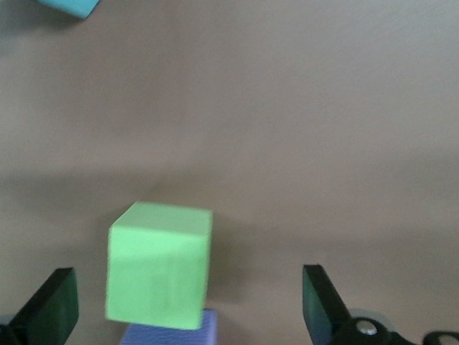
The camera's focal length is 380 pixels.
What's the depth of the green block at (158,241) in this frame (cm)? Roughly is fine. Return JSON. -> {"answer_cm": 21}
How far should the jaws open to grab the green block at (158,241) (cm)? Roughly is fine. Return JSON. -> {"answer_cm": 5}
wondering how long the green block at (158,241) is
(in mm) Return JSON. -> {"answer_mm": 79}
